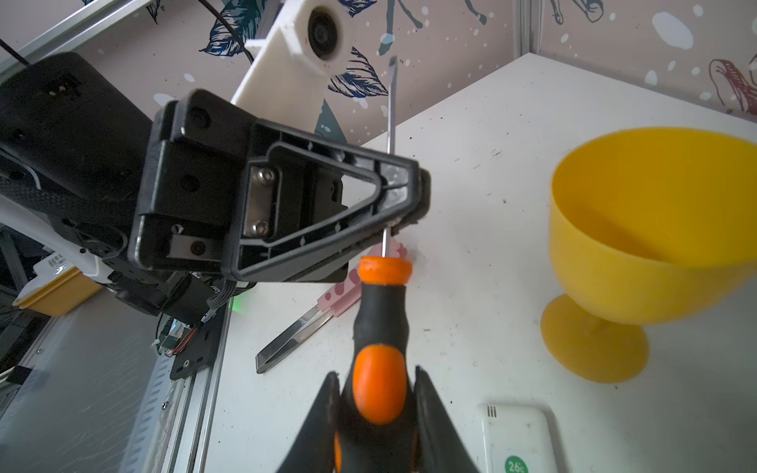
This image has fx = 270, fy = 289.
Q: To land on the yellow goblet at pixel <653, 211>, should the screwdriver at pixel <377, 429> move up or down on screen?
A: Up.
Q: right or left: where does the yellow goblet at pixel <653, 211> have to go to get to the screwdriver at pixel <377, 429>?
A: Left.
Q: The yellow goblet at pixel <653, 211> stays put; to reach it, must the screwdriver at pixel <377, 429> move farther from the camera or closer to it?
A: Farther.
